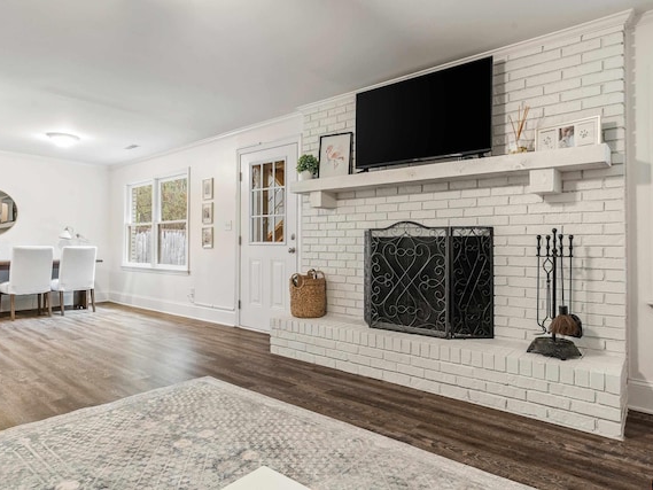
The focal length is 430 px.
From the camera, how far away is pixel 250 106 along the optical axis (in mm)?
4313

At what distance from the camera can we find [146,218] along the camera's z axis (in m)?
6.87

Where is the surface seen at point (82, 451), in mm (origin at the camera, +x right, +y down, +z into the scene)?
(-1149, 970, 1969)

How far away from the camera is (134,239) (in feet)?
23.2

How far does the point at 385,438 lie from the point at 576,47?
107 inches

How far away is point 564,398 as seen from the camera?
2434 mm

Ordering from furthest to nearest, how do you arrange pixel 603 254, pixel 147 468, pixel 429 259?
pixel 429 259 → pixel 603 254 → pixel 147 468

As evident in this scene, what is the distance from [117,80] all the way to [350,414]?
10.7 ft

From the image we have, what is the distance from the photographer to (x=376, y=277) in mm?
3553

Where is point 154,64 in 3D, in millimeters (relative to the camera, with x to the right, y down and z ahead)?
(-1348, -1409, 3294)

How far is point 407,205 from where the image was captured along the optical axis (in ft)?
11.7

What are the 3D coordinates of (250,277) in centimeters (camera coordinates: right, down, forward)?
(-91, 38, 505)

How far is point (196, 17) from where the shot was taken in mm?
2607

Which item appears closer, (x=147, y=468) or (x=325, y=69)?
(x=147, y=468)

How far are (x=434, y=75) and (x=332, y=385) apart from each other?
245cm

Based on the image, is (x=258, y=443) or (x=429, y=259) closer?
(x=258, y=443)

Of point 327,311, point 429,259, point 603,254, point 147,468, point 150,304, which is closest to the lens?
point 147,468

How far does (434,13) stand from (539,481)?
2535 millimetres

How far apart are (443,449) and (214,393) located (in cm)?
149

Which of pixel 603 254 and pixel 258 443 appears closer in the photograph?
pixel 258 443

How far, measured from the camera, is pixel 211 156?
566 cm

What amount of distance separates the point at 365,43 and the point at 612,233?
2.03 metres

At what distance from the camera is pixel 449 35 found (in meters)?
2.87
